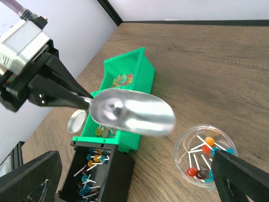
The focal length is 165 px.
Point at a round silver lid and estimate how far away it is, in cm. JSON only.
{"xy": [78, 121], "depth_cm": 54.3}
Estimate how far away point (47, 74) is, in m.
0.227
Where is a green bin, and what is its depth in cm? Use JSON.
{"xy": [126, 79], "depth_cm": 48.8}
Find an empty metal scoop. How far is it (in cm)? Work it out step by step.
Location: (133, 112)
Opposite edges: (92, 102), (174, 120)
Size in pixels = sqrt((174 - 92)^2 + (120 - 102)^2) = 84 px
Real size: about 11.8 cm
Depth = focal length * real size / size in pixels = 165 * 11.8 / 84 = 23.2 cm
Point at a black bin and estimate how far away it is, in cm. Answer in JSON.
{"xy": [96, 178], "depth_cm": 38.1}
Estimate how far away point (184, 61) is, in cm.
40.8
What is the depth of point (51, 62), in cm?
21.7
